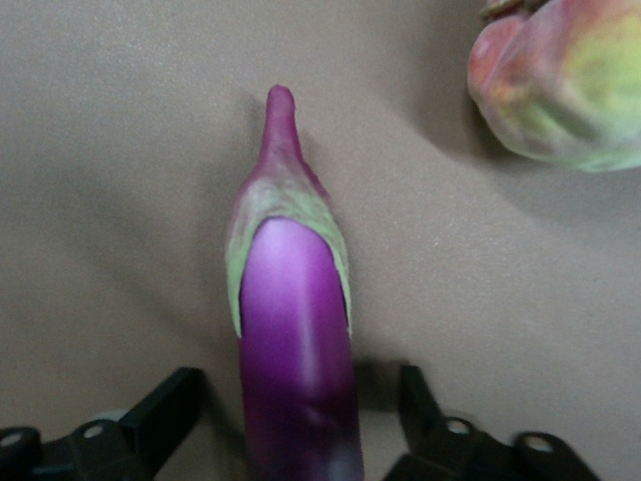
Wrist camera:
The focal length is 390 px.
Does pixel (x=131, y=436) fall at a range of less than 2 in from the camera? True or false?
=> False.
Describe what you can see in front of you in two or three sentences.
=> A purple eggplant with a green and purple cap lies on a plain greyish-beige surface, with its stem pointing towards the top of the view. Another rounded, pink and green item is partly visible at the upper right. My two black gripper fingers show at the bottom, one on each side of the eggplant.
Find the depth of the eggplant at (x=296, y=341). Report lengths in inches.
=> 4
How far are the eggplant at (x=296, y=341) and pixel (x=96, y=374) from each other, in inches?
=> 3
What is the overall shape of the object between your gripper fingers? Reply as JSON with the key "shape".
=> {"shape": "long and cylindrical, tapering to a narrow tip"}
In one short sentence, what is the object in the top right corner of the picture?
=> It is a rounded, pink and green object that looks like a fruit or vegetable, partly cut off by the edge.
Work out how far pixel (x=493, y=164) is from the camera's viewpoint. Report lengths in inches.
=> 6
